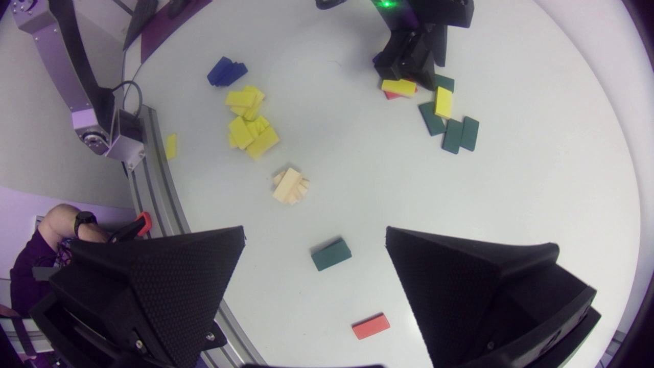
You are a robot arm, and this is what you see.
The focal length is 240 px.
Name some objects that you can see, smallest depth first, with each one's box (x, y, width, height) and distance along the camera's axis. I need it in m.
- red block: [352, 313, 38, 27]; 0.228 m
- dark green block: [460, 117, 19, 34]; 0.244 m
- dark green block: [442, 119, 21, 35]; 0.248 m
- dark green block: [312, 239, 40, 32]; 0.249 m
- yellow block: [435, 87, 17, 32]; 0.253 m
- dark green block: [418, 102, 28, 34]; 0.255 m
- dark green block: [435, 74, 20, 19]; 0.260 m
- yellow block: [381, 79, 35, 18]; 0.266 m
- yellow block: [273, 168, 29, 35]; 0.269 m
- yellow block: [228, 117, 26, 32]; 0.282 m
- yellow block: [225, 91, 31, 17]; 0.283 m
- yellow block: [246, 127, 33, 33]; 0.286 m
- blue block: [207, 57, 26, 28]; 0.307 m
- blue block: [217, 63, 31, 23]; 0.322 m
- yellow block: [165, 134, 12, 26]; 0.342 m

